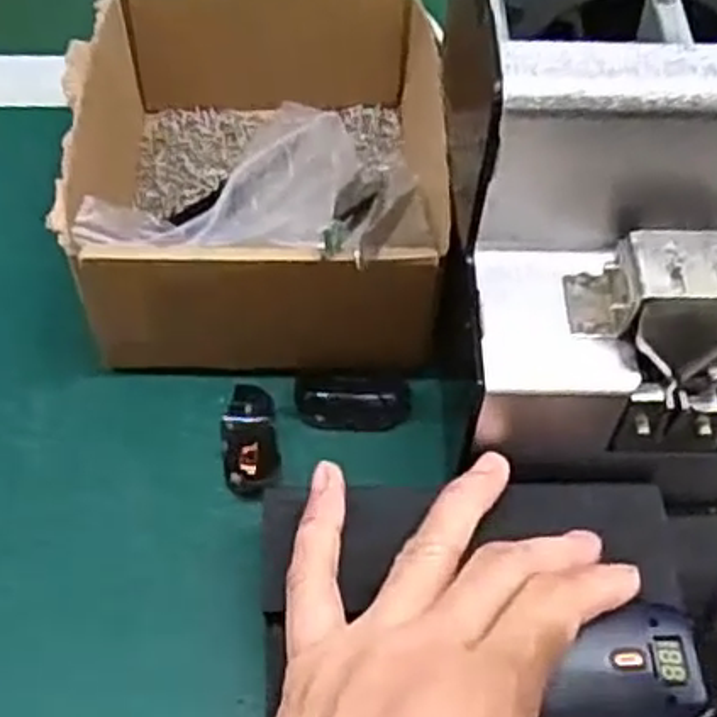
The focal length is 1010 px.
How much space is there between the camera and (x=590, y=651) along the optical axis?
0.299 m

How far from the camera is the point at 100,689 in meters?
0.335

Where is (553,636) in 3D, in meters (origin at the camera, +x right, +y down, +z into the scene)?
(0.053, 0.075, 0.274)

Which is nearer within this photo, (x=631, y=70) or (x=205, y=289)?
(x=631, y=70)

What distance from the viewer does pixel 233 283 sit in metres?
0.384

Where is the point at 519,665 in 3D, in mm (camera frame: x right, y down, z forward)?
(42, 80, 264)

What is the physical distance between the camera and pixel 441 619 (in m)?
0.278

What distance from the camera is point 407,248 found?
36.3cm

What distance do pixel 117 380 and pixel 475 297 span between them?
166 mm

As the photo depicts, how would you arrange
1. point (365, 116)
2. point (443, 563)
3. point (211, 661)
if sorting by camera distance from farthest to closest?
1. point (365, 116)
2. point (211, 661)
3. point (443, 563)

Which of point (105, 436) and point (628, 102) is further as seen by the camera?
point (105, 436)

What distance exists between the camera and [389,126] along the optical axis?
500 millimetres

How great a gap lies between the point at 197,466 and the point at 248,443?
2.2cm

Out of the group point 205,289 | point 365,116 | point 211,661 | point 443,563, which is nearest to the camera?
point 443,563

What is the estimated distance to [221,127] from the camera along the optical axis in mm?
501

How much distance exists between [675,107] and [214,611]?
22.3 centimetres

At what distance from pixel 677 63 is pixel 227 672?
0.792 feet

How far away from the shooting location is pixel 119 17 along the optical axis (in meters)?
0.456

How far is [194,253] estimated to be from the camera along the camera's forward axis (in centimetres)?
37.6

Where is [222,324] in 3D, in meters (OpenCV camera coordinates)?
(-0.053, -0.013, 0.393)

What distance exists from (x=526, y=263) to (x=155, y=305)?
0.456 feet

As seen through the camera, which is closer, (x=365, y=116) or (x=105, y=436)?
(x=105, y=436)

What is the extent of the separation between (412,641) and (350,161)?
23.0cm
